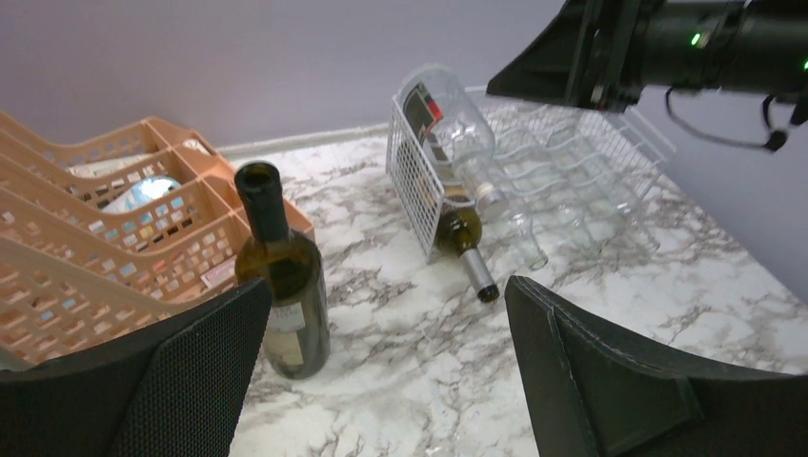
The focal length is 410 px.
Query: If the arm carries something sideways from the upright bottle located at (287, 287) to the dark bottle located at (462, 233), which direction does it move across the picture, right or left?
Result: right
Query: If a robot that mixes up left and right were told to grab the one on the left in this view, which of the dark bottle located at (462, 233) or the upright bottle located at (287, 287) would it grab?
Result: the dark bottle
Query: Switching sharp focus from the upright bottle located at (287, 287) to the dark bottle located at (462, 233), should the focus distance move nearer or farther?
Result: farther
